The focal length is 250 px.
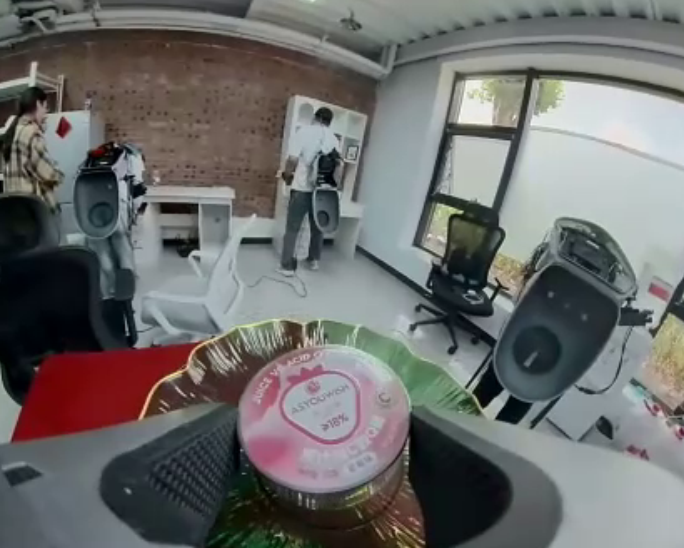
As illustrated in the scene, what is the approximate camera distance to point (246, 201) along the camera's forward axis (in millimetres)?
3174

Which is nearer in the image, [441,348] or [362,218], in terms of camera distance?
[441,348]

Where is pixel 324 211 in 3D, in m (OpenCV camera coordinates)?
(-0.180, -0.658, 2.599)

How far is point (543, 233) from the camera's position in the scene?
2.003 m

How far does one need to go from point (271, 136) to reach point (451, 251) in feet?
8.445

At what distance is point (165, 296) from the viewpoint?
993mm

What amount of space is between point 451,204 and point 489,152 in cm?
73.2

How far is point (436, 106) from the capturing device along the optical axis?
256.8 cm

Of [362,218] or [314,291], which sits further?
[362,218]

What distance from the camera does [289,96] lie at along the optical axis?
2832mm

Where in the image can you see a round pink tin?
(322, 421)

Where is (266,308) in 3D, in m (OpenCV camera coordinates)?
(-0.652, 0.293, 2.093)

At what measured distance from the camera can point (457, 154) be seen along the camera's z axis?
2.753m

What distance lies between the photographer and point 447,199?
2913 millimetres

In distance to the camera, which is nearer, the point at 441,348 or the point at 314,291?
the point at 441,348

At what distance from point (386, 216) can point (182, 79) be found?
9.949ft

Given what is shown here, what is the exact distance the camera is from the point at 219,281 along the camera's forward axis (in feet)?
3.820

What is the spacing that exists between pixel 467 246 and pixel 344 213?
164.5 cm
